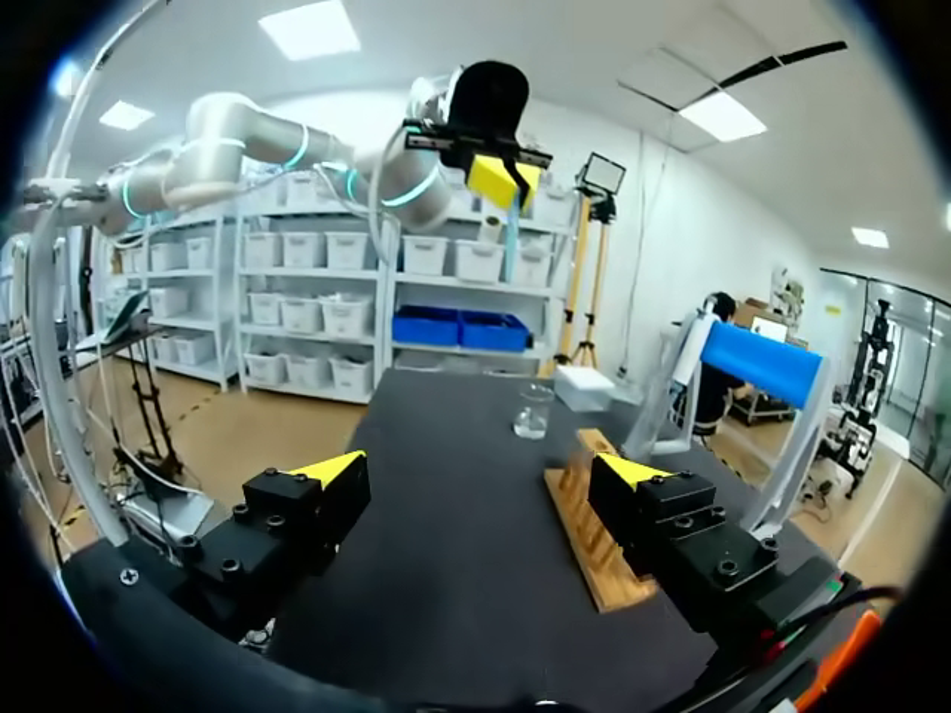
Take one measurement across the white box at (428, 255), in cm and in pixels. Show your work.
Physical size ~ 25.2 cm
Edges: (405, 254), (445, 256)
Size in the image = sqrt((445 - 405)**2 + (256 - 254)**2) = 40 px
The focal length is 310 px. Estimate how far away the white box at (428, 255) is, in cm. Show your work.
Depth = focal length * physical size / size in the image = 310 * 25.2 / 40 = 195.3 cm
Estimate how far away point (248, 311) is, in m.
2.051
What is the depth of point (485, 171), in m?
0.185
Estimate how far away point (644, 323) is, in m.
2.649
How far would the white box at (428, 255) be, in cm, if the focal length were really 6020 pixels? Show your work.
Depth = focal length * physical size / size in the image = 6020 * 25.2 / 40 = 3792.6 cm
